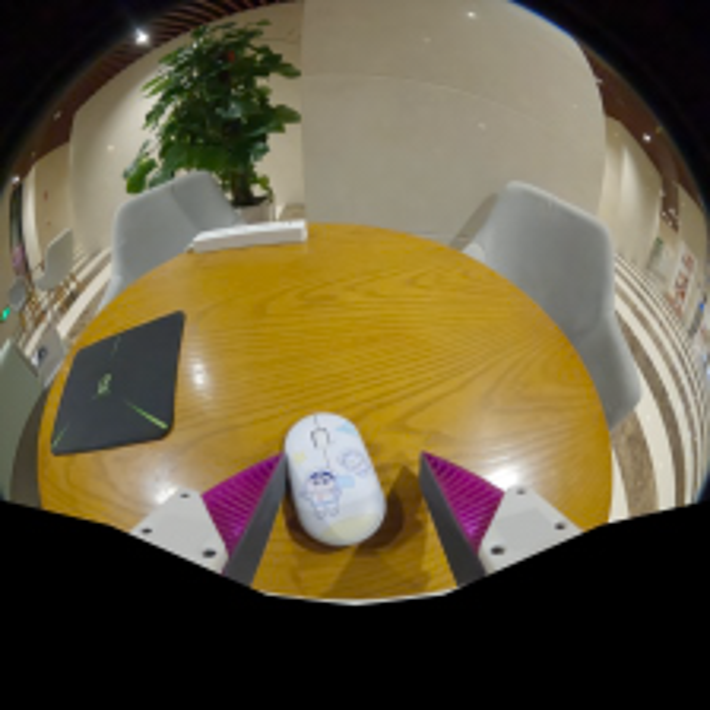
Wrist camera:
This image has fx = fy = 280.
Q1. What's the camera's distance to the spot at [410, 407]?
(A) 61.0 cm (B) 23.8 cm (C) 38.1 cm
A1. B

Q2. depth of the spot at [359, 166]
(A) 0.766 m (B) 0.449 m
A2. A

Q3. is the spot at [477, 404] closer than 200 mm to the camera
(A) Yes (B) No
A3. B

